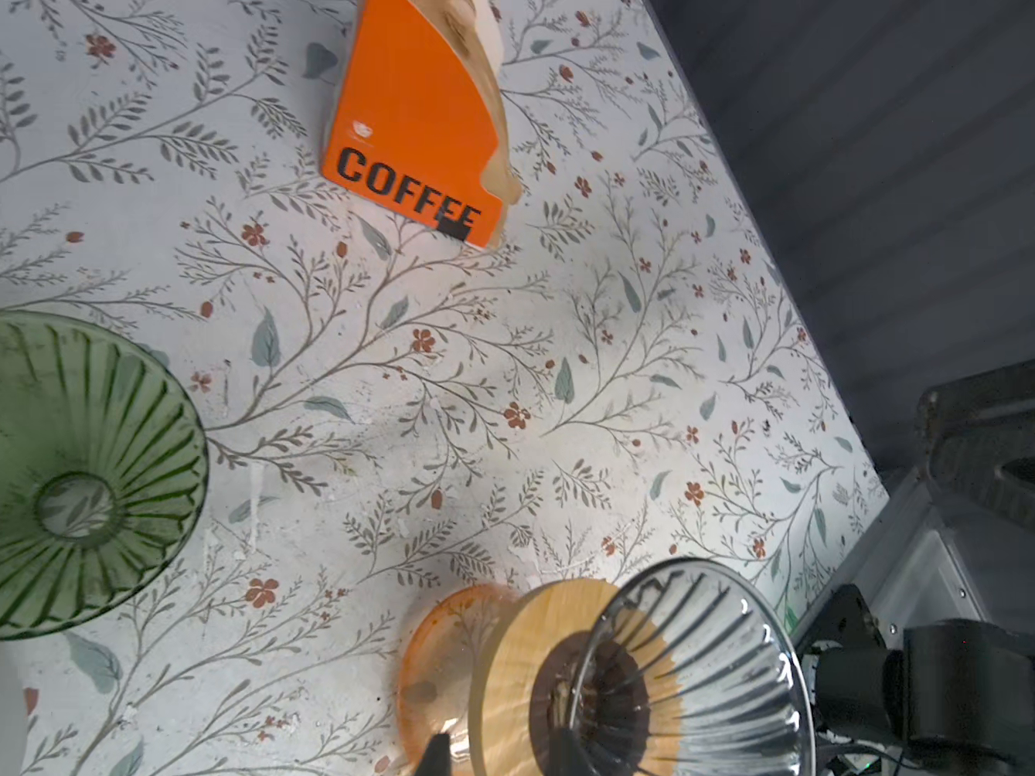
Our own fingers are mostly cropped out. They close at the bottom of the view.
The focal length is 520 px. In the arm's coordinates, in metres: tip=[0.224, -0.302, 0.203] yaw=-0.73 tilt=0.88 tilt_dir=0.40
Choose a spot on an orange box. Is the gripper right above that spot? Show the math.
Orange box: at (419, 135)
Going straight down, the gripper lands at: (315, 688)
Offset right in the picture ~ 0.018 m
Offset up in the picture ~ 0.267 m
Picture right, in the arm's axes = (cos(yaw), sin(yaw)) = (cos(-0.73), sin(-0.73)) = (0.745, -0.667)
Picture up, in the arm's axes = (-sin(yaw), cos(yaw)) = (0.667, 0.745)
Move = offset right * picture right + offset up * picture up = 0.018 * (0.745, -0.667) + 0.267 * (0.667, 0.745) = (0.191, 0.187) m
Goal = tip + move = (0.224, -0.302) + (0.191, 0.187) = (0.415, -0.115) m
Distance to move = sqrt(0.191**2 + 0.187**2) = 0.267 m
Lined up (within 0.02 m)? 0.267 >= 0.02, so no
